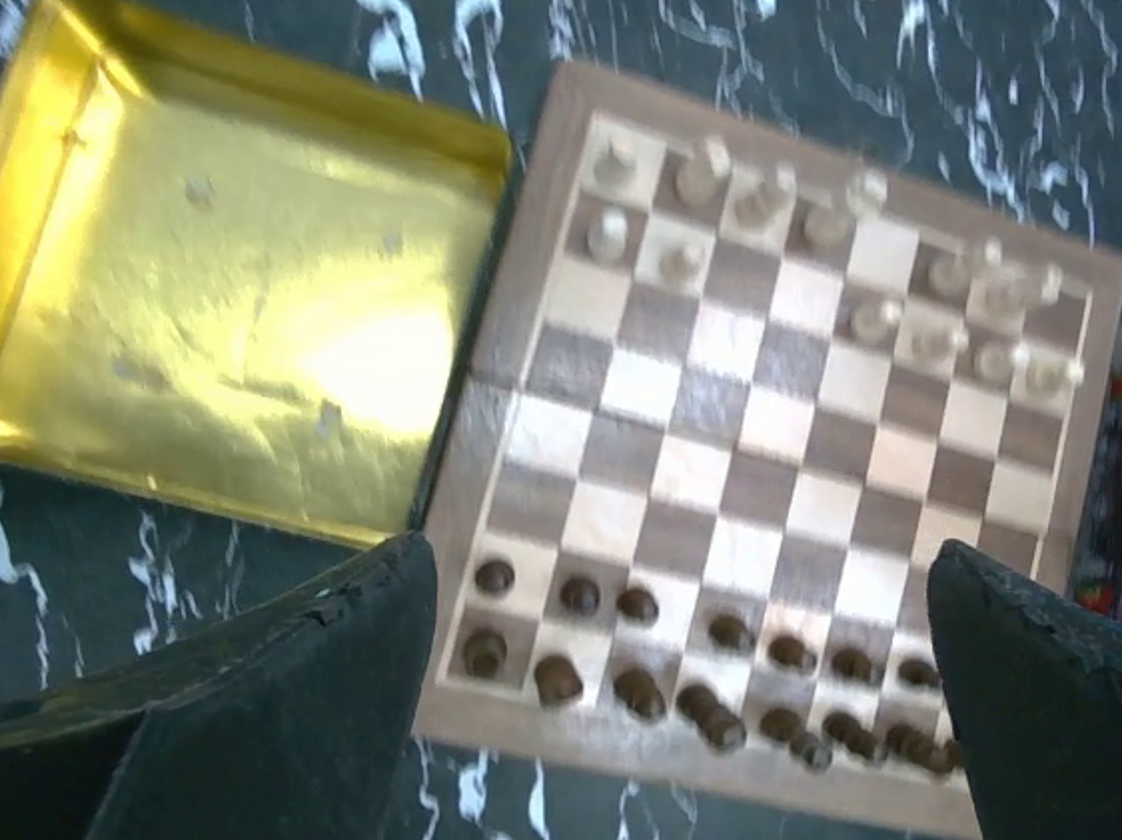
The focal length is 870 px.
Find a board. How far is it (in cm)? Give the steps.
Position in the image: (723, 453)
Opposite edges: (679, 783), (856, 161)
Span in the image = √((856 − 679)² + (783 − 161)²) = 647 px
Physical span ≈ 28.4 cm
Depth = focal length × physical span / span in the image = 870 × 28.4 / 647 = 38.2 cm
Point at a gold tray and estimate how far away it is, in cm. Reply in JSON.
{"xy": [194, 320], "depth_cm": 34.3}
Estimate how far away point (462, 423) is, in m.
0.34
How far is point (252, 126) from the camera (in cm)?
35.2
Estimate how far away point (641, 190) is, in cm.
36.7
